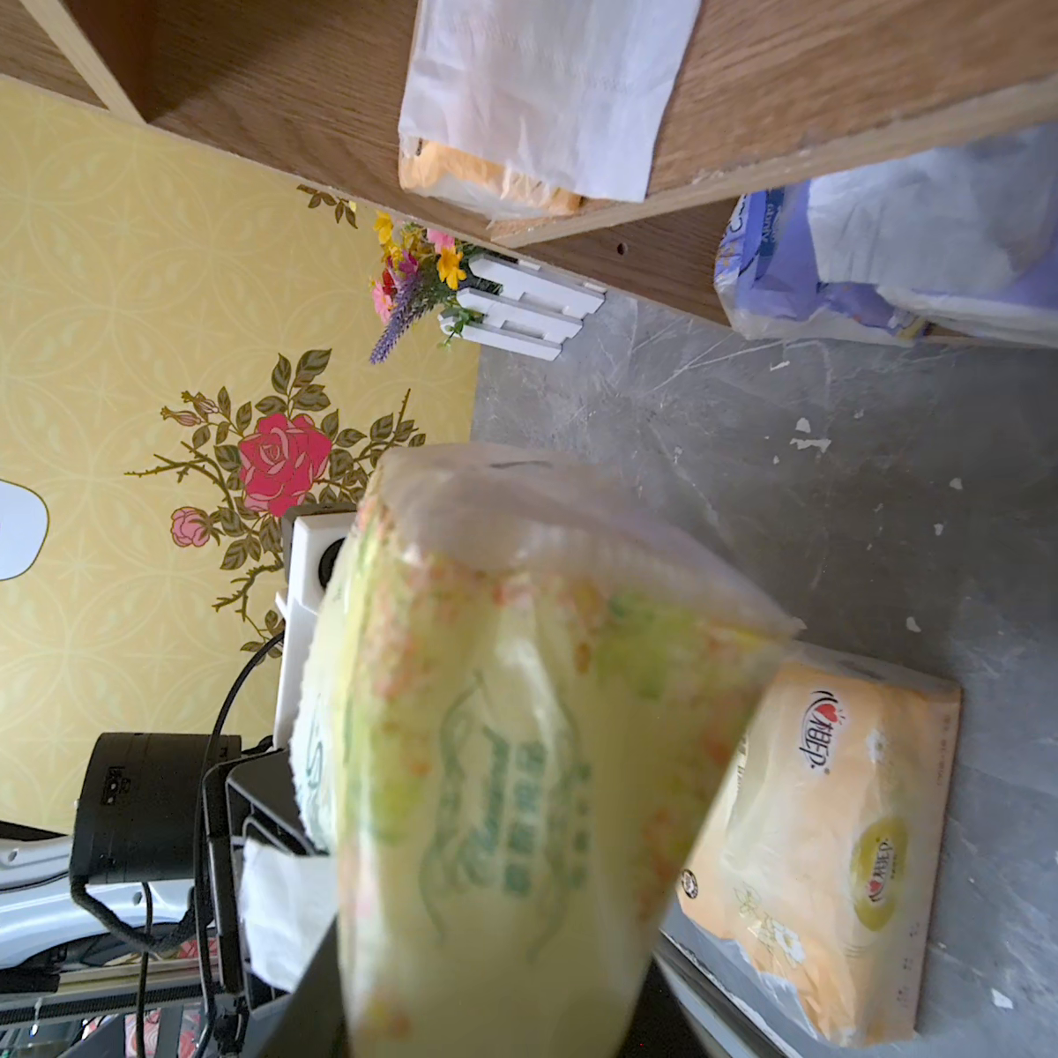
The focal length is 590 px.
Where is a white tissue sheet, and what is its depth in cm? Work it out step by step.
Location: (540, 82)
Opposite edges: (410, 58), (665, 102)
Apparent size = sqrt((665 - 410)**2 + (102 - 58)**2) = 259 px
Physical size ~ 7.6 cm
Distance = focal length * physical size / apparent size = 590 * 7.6 / 259 = 17.3 cm
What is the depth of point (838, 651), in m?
0.272
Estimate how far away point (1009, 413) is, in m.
0.225
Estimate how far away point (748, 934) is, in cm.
24.0
